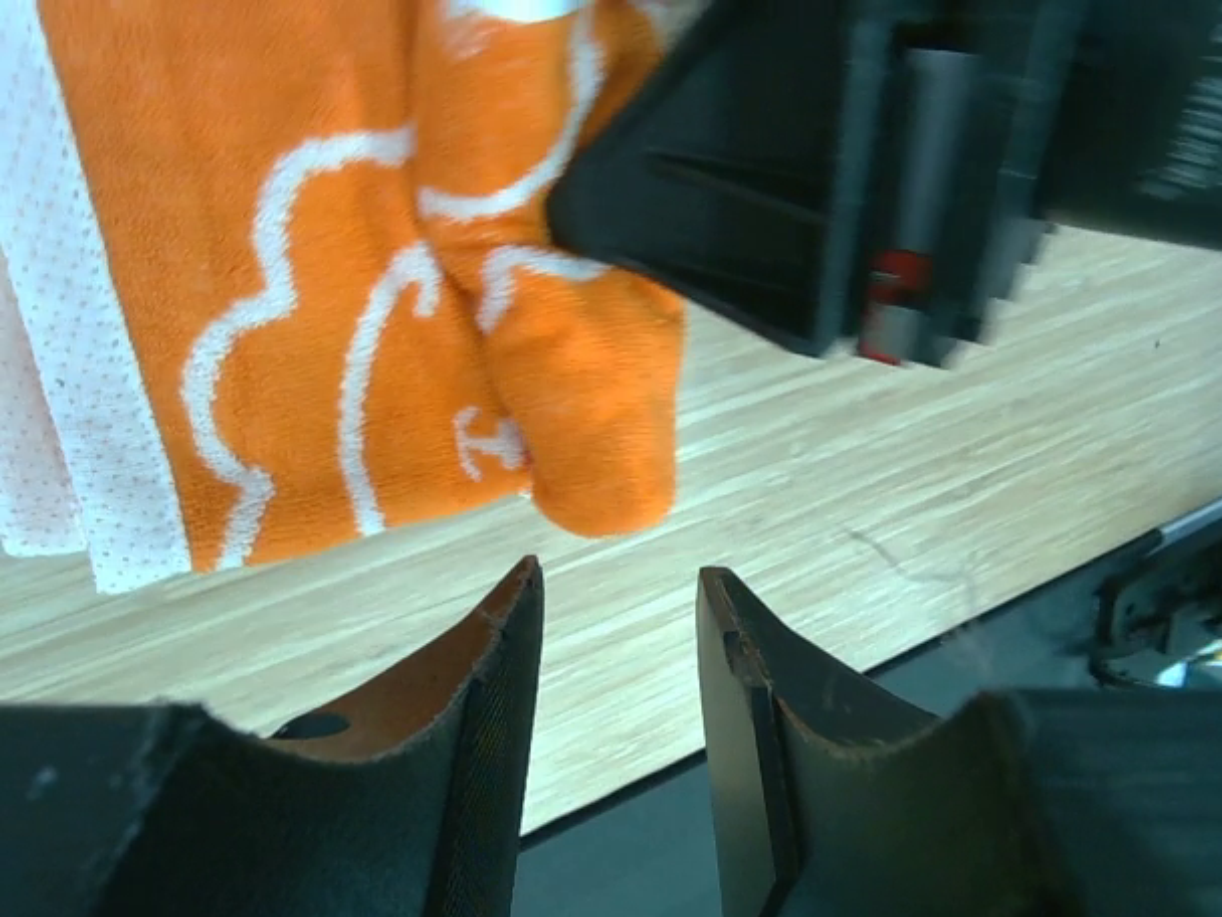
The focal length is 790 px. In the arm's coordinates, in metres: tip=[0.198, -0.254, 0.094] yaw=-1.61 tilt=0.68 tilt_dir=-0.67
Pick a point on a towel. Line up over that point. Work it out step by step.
Towel: at (302, 330)
Going straight down, the gripper lands at: (514, 472)
Gap right in the image ≈ -0.047 m
Gap up in the image ≈ 0.040 m
Image right, in the arm's axes = (cos(yaw), sin(yaw)) = (cos(-1.61), sin(-1.61)) = (-0.039, -0.999)
Image up, in the arm's axes = (-sin(yaw), cos(yaw)) = (0.999, -0.039)
Move = gap right * image right + gap up * image up = -0.047 * (-0.039, -0.999) + 0.040 * (0.999, -0.039) = (0.042, 0.045) m
Goal = tip + move = (0.198, -0.254) + (0.042, 0.045) = (0.240, -0.209) m
Distance to move = sqrt(0.042^2 + 0.045^2) = 0.062 m
Already lined up (within 0.02 m)? 0.062 >= 0.02, so no
